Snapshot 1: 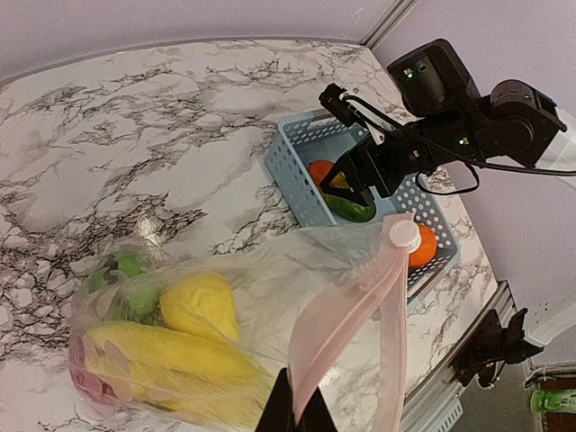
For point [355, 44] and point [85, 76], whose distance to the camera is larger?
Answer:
Point [355, 44].
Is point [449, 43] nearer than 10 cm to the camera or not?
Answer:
No.
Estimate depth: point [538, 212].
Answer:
52.4 cm.
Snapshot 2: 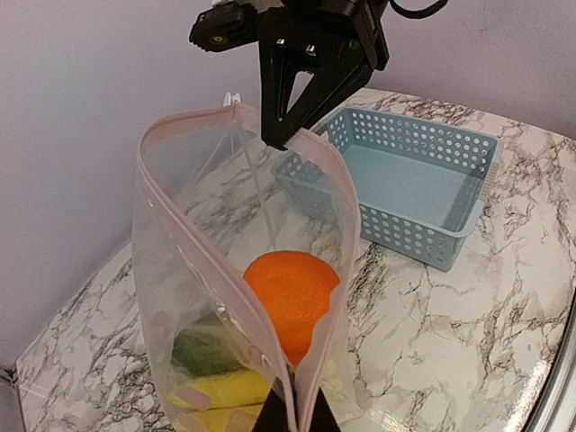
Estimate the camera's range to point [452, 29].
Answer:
50.5 cm.
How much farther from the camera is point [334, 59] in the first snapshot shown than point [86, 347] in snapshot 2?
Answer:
19.5 cm.
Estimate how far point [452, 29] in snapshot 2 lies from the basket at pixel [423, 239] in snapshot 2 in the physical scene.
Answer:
50.9 cm.
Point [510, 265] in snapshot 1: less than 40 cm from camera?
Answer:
No.
